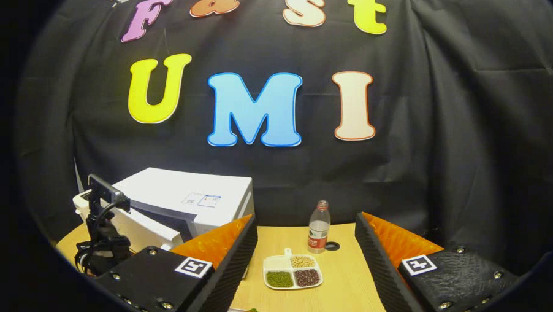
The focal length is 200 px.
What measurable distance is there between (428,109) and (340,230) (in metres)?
0.647

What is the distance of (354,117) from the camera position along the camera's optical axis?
2.167ft

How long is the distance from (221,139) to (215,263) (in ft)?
2.054

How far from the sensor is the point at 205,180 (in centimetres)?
57.2

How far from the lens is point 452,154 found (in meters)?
0.505

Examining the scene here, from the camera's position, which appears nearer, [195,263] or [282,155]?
[195,263]

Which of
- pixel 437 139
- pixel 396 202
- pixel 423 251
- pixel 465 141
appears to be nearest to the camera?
pixel 423 251

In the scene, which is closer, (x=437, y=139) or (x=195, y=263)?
(x=195, y=263)

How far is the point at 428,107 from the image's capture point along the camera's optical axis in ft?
1.941

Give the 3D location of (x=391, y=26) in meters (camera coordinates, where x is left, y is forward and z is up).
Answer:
(-0.496, 0.573, 0.652)

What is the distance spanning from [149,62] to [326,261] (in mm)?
1032

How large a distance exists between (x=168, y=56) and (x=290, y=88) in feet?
1.713

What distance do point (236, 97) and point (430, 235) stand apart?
1.010 m

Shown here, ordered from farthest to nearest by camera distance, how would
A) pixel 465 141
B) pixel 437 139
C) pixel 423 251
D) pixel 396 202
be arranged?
pixel 396 202
pixel 437 139
pixel 465 141
pixel 423 251

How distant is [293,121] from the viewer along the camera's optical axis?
66.6 cm

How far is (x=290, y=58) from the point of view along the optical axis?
2.034 ft

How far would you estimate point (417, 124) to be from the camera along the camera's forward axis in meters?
0.623

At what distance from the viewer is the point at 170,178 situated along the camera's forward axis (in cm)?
56.7

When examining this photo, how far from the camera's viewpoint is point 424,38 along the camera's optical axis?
0.530 m

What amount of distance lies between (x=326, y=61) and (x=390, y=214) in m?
0.750

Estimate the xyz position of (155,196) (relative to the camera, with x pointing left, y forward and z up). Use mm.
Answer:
(317, 428, -126)

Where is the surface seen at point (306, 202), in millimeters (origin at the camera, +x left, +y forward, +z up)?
(-106, 705, -197)

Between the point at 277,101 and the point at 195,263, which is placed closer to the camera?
the point at 195,263
